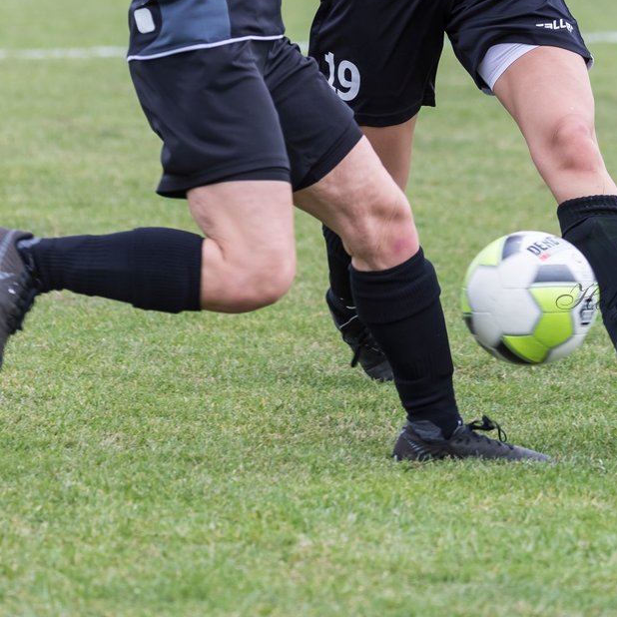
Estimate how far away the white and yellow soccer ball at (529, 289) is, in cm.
696.9
